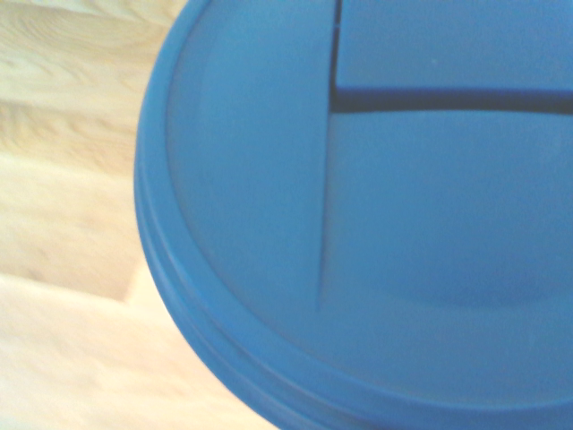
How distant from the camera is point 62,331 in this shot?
418 mm

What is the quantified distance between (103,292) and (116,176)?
0.319 feet

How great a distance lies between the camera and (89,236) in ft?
1.45

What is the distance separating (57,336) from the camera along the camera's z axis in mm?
417

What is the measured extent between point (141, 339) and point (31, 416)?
3.67 inches

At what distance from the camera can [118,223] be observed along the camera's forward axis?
442 mm

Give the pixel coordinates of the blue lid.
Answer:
(375, 225)

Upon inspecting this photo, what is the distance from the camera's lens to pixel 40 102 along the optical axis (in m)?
0.48

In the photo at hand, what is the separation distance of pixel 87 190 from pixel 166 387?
173 millimetres

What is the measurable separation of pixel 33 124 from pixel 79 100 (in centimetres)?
4.4

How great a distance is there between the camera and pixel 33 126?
1.547 ft

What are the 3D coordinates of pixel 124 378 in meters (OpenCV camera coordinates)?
(-0.121, 0.125, 0.405)

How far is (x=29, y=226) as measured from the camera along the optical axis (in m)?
0.45

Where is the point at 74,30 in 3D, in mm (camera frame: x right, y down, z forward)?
(-192, -163, 495)

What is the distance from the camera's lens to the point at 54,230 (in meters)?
0.44
